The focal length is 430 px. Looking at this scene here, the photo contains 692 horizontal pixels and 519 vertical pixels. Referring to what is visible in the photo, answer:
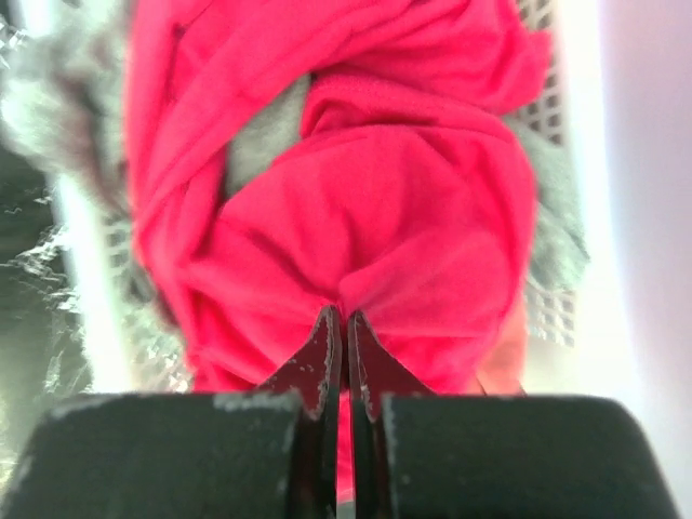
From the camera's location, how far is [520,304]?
0.759 ft

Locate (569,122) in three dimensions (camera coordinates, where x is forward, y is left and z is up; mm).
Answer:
(219, -114, 74)

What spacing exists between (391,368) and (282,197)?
101mm

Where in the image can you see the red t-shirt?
(378, 216)

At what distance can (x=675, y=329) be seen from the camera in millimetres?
189

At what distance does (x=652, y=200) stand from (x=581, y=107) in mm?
60

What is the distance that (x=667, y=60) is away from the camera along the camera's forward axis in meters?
0.171

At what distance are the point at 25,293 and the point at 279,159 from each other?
24.7 centimetres

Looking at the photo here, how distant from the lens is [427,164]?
170mm

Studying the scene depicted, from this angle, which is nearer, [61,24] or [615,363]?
[61,24]

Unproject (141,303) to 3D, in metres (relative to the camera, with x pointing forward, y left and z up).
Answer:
(0.207, 0.103, -0.019)

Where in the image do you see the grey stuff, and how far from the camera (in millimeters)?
[265, 136], 191 millimeters

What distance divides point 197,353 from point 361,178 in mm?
115

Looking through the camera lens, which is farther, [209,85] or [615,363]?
[615,363]

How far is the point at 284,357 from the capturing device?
0.179m

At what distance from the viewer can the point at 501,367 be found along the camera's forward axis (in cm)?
22.7

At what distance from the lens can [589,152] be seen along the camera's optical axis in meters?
0.216

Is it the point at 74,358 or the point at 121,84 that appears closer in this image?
the point at 121,84

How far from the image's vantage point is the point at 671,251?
0.604ft
